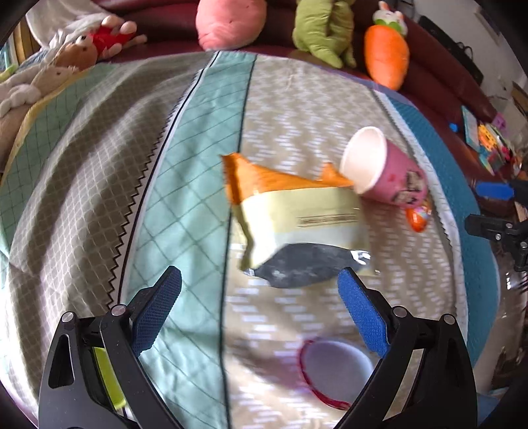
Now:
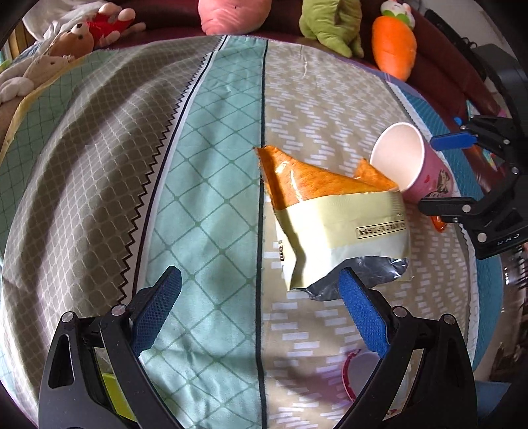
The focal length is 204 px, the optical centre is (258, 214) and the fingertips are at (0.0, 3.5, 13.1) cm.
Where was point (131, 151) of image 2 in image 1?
[127, 159]
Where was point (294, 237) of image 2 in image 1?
[246, 226]
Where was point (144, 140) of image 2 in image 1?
[138, 150]
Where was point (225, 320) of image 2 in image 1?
[194, 300]
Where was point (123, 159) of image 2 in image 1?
[120, 165]
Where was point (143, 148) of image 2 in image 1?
[137, 156]
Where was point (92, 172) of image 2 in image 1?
[94, 175]
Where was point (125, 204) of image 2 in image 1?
[120, 202]
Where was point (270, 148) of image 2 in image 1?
[234, 155]
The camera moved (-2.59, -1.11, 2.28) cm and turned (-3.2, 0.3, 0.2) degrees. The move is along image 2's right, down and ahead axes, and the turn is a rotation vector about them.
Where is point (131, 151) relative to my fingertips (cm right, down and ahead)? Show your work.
Match in image 1: (127, 159)
Lens distortion: too large to triangulate
Estimated depth ≈ 14.2 cm
Right of the camera ≈ -10.7 cm
Down from the camera ≈ -5.3 cm
Offset = (right, down, depth) - fingertips = (-10.7, -5.3, 14.2) - (0.0, 3.5, 13.1) = (-10.7, -8.8, 1.1) cm
Between the fingers? no
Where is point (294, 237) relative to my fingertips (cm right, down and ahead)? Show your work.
Match in image 1: (246, 226)
Lens distortion: small
Without the rotation = (246, 226) rotated by (3.2, -0.3, -0.2) degrees = (245, 215)
Shift in x = 245 - 294 = -49 px
Pixels from centre = 245 - 258 = -13 px
Depth = (focal length * move right - pixels from centre * move ahead) / shift = (204 * (-2.59) - (-13) * 2.28) / (-49) = (-528.36 - (-29.64)) / (-49) = -498.72 / (-49) = 10.2 cm
Right of the camera = (x - centre x) * depth / focal length = (294 - 258) * 10.2 / 204 = 1.8 cm
Down from the camera = (y - centre y) * depth / focal length = (237 - 214) * 10.2 / 204 = 1.1 cm
Offset = (right, down, depth) - fingertips = (1.8, 1.1, 10.2) - (0.0, 3.5, 13.1) = (1.8, -2.4, -2.9) cm
Between the fingers? no
